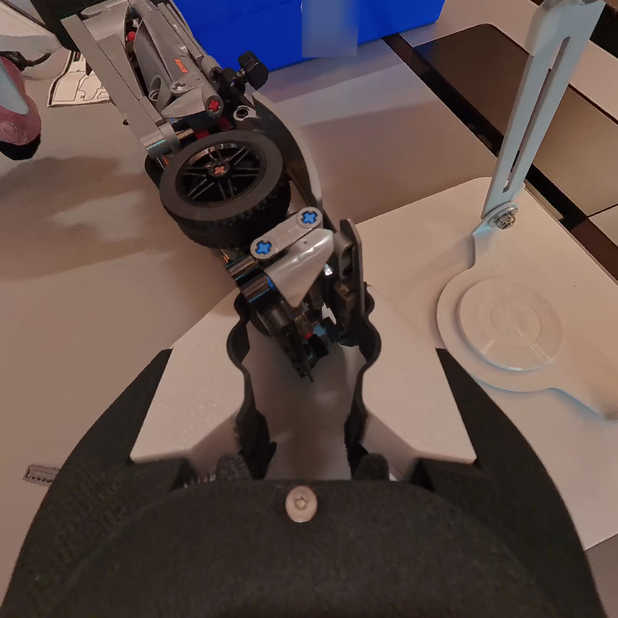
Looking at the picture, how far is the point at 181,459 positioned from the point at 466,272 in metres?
0.20

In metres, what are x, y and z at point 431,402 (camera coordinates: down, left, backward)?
(0.025, -0.032, -0.073)

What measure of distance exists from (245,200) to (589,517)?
0.23 metres

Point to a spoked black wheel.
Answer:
(222, 176)

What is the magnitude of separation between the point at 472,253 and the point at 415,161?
0.10 meters

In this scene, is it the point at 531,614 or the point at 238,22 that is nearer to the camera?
the point at 531,614

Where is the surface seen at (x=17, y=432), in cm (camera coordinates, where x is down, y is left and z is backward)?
(8.1, 19.2, -17.7)

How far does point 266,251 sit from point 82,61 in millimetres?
452

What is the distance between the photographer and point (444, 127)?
260 millimetres

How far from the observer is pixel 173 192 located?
97mm

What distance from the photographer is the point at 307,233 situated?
0.302 feet

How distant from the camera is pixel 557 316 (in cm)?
17.5

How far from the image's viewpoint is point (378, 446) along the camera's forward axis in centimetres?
7.0

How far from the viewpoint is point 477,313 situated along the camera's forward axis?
0.587ft

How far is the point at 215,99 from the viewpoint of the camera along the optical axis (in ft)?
0.40

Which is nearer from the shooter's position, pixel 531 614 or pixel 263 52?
pixel 531 614

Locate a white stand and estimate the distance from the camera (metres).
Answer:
(531,102), 0.117 metres

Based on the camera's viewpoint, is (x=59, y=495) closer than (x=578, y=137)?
Yes

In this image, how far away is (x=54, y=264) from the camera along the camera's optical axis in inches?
8.89
